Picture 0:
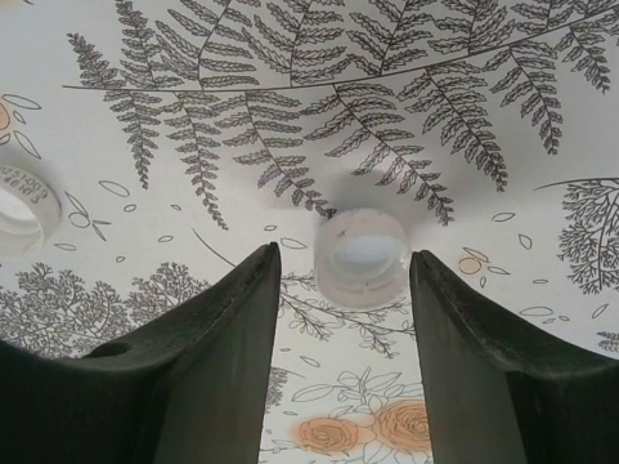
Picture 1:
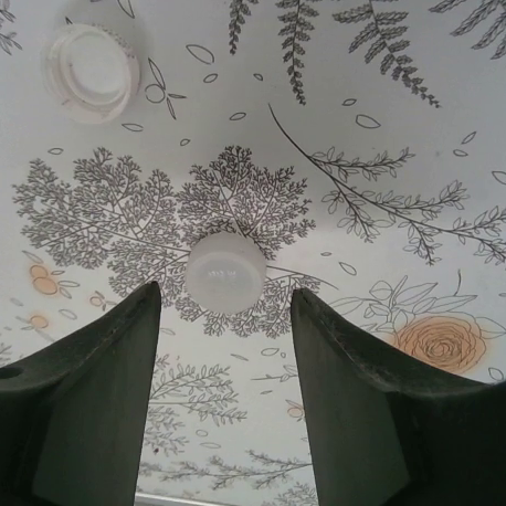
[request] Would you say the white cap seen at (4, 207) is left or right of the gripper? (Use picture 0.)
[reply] Left.
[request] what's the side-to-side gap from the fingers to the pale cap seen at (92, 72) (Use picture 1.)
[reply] 4.5cm to the left.
